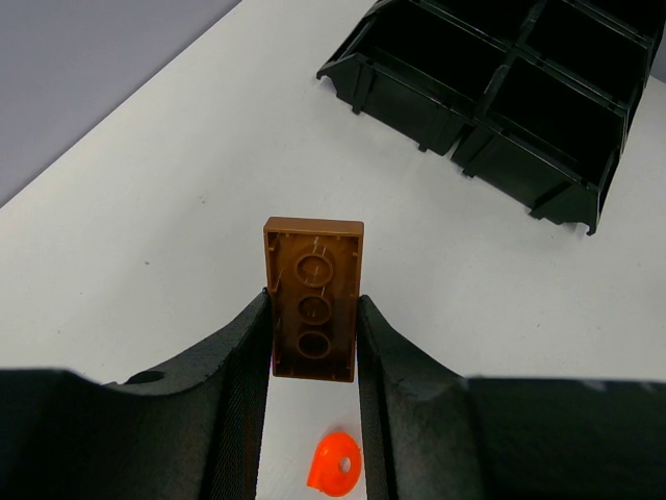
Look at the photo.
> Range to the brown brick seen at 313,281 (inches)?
about 5.3 in
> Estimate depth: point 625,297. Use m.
about 0.443 m
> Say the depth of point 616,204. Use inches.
about 19.1 in
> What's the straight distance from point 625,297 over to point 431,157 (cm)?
about 26.3 cm
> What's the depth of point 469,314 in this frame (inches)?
about 16.2 in
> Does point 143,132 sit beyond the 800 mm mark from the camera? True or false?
false
